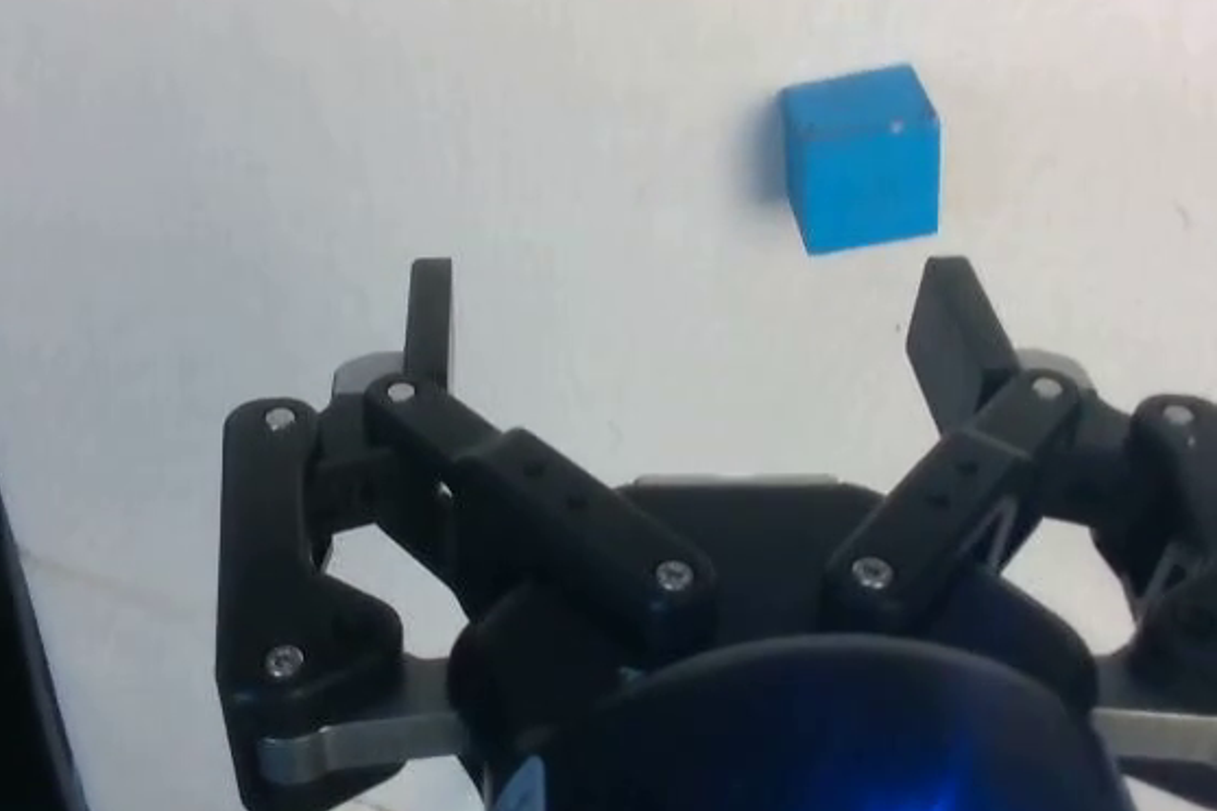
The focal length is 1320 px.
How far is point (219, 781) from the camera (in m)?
0.816
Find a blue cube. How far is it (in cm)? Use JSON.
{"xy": [862, 158], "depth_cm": 49.4}
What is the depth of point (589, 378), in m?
0.615
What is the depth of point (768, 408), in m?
0.628
